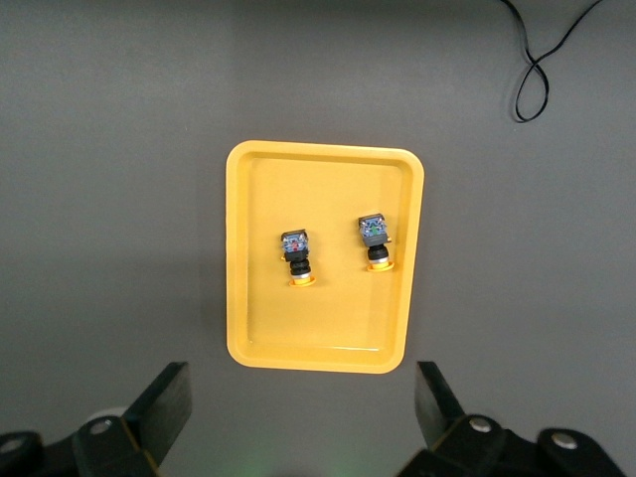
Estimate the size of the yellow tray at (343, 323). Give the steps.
Actual span ≈ 33.2 cm
Edge pixels: (314, 370), (326, 145)
Span in pixels = √((326 − 314)² + (370 − 145)²) = 225 px
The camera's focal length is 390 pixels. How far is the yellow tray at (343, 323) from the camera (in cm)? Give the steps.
Depth = focal length × actual span ÷ span in pixels = 390 × 33.2 ÷ 225 = 57.5 cm
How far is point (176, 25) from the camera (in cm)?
50.0
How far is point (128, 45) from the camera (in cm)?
50.7
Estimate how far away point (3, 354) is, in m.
0.616
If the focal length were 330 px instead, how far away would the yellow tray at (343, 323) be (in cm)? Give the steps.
Depth = focal length × actual span ÷ span in pixels = 330 × 33.2 ÷ 225 = 48.7 cm
